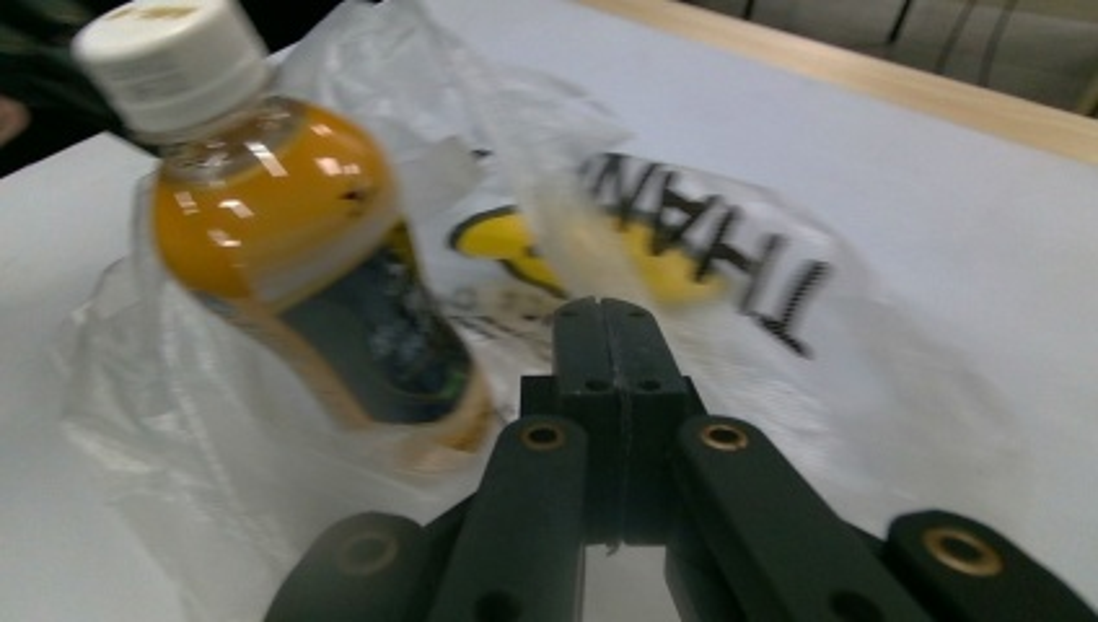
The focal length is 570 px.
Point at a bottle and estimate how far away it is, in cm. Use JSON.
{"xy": [280, 234], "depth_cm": 11.5}
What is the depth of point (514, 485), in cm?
6.2
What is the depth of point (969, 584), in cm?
5.0
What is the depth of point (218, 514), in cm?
20.7
